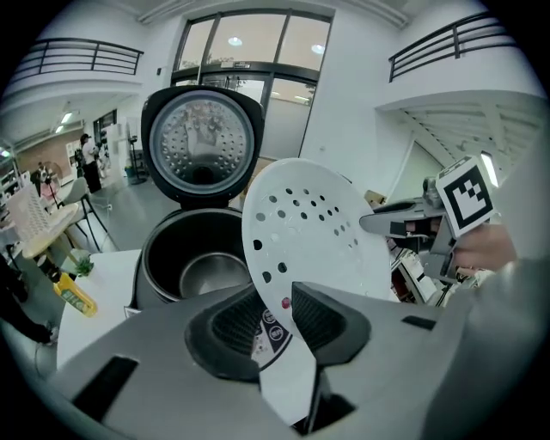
Operator: Depth to the spot at pixel (375, 201), please.
Robot: Along the camera's viewing axis, the spot at pixel (375, 201) is 265.7 centimetres out.
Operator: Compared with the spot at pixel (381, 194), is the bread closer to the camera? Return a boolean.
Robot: No bread in view, so I can't say.
